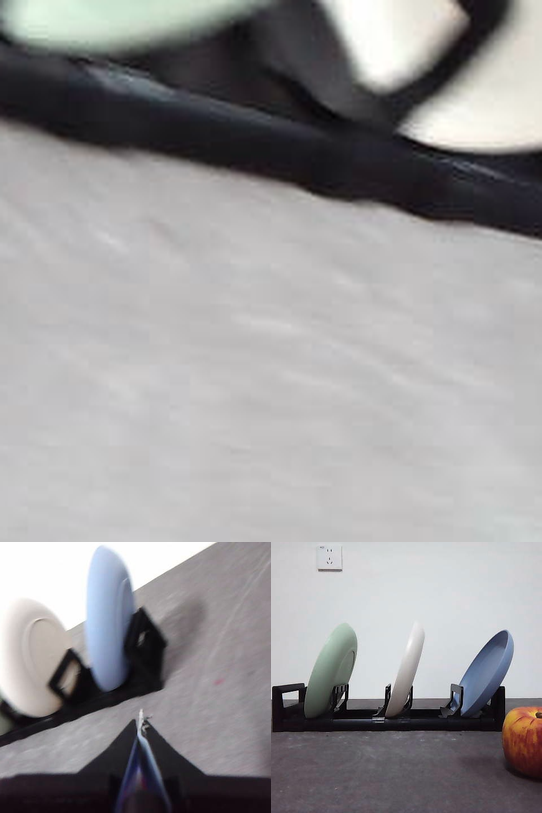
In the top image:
From the camera, how far is the rack at (257, 133)? Answer: approximately 13.7 inches
When you look at this picture and think about how far things are from the camera, which would you say is nearer, the spot at pixel (426, 181) or the spot at pixel (64, 107)? Answer: the spot at pixel (64, 107)
Which is farther out, the spot at pixel (327, 505) or the spot at pixel (434, 388)? Answer: the spot at pixel (434, 388)
For the log: distance between the rack at (257, 133) and the spot at pixel (434, 388)? Answer: approximately 3.6 inches
In three-dimensional space, how far apart are the spot at pixel (479, 416) and the spot at pixel (64, 107)? Answer: approximately 5.8 inches
